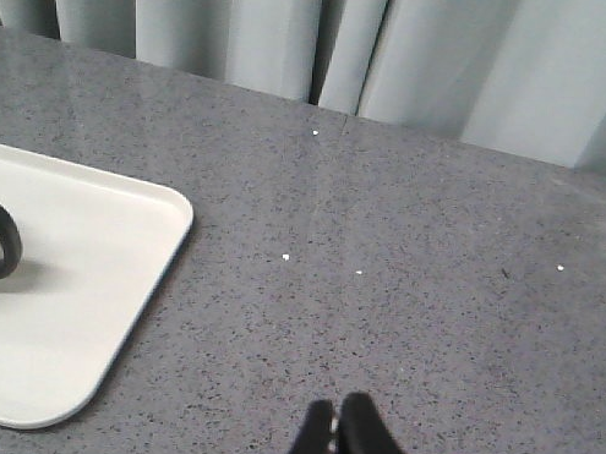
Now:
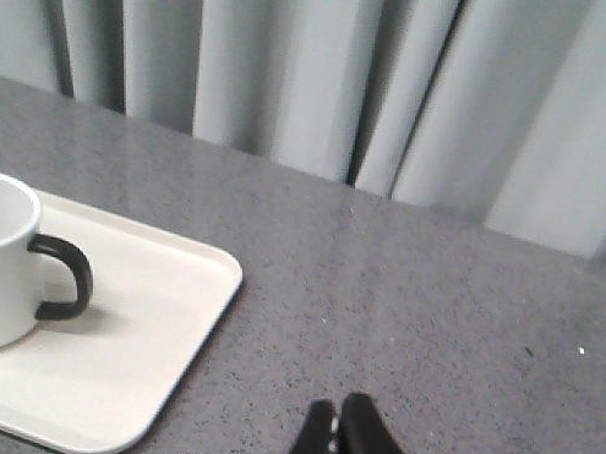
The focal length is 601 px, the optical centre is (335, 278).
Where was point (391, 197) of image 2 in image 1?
[357, 115]
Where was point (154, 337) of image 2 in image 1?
[100, 289]
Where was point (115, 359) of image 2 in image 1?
[57, 317]
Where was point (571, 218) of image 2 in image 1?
[549, 124]
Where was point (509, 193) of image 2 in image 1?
[484, 101]
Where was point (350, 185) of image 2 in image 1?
[313, 104]
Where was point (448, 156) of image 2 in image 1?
[415, 63]
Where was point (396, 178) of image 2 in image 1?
[361, 94]
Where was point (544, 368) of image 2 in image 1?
[520, 290]
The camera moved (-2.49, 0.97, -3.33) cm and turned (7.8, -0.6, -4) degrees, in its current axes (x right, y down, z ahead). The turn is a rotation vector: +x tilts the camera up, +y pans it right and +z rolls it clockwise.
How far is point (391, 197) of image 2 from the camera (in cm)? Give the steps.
In image 1: (357, 115)
Lens distortion: small
With the camera's turn undone = (357, 115) rotated by (-7.8, 0.6, 4) degrees = (371, 202)
Shift in x = 371 − 391 = -20 px
Pixels from centre = 371 − 335 = 36 px
Depth = (focal length × move right − pixels from centre × move ahead) ÷ shift = (601 × (-2.49) − 36 × (-3.33)) ÷ (-20) = (-1496.49 − (-119.88)) ÷ (-20) = -1376.61 ÷ (-20) = 68.8 cm
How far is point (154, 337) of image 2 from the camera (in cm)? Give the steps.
In image 1: (100, 289)
Lens distortion: small
With the camera's turn undone = (100, 289) rotated by (-7.8, 0.6, 4) degrees = (102, 355)
Shift in x = 102 − 154 = -52 px
Pixels from centre = 102 − 335 = -233 px
Depth = (focal length × move right − pixels from centre × move ahead) ÷ shift = (601 × (-2.49) − (-233) × (-3.33)) ÷ (-52) = (-1496.49 − 775.89) ÷ (-52) = -2272.38 ÷ (-52) = 43.7 cm
